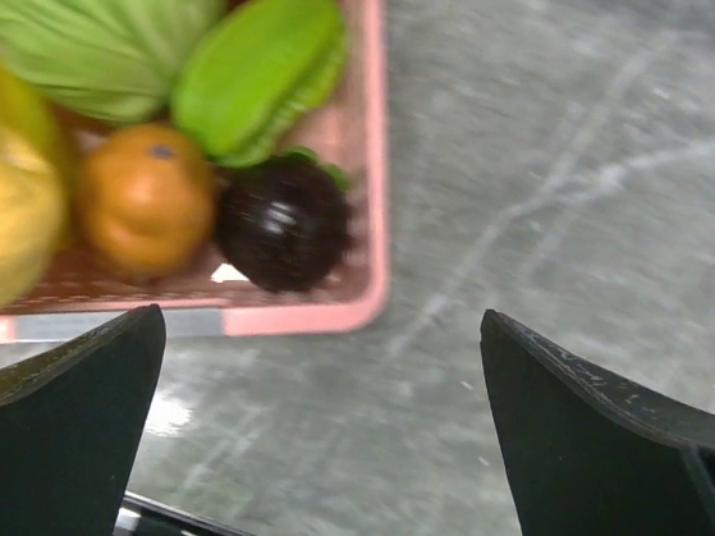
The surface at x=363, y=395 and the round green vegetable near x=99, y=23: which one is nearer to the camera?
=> The round green vegetable near x=99, y=23 sits closer.
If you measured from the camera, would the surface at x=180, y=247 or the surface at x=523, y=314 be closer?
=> The nearer one is the surface at x=180, y=247.
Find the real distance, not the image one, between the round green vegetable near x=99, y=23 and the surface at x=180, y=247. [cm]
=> About 9.1 cm.
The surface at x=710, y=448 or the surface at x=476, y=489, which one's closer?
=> The closer one is the surface at x=710, y=448.
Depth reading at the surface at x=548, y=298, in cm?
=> I'd estimate 32.0 cm.
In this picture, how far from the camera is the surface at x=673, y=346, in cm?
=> The surface at x=673, y=346 sits about 32.9 cm away.
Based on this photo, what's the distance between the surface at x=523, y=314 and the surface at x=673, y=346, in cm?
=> Looks like 9.5 cm.
